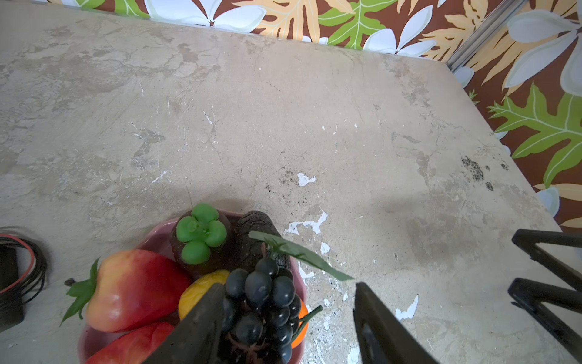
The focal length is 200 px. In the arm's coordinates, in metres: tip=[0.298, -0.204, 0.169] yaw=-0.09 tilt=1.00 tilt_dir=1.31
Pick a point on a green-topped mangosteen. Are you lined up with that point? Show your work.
Green-topped mangosteen: at (200, 232)
Going straight down, the gripper lands at: (252, 299)
Error right in the image ≈ -0.057 m
Error up in the image ≈ 0.046 m
Image right, in the arm's axes = (cos(yaw), sin(yaw)) = (cos(-0.09), sin(-0.09)) = (0.996, -0.090)
Image up, in the arm's axes = (-sin(yaw), cos(yaw)) = (0.090, 0.996)
Move = error right · image right + error up · image up = -0.057 · (0.996, -0.090) + 0.046 · (0.090, 0.996) = (-0.053, 0.051) m
Target = tip + move = (0.298, -0.204) + (-0.053, 0.051) = (0.245, -0.153) m
Length of the move = √((-0.053)² + 0.051²) = 0.074 m
Lined up (within 0.02 m)? 0.074 ≥ 0.02, so no
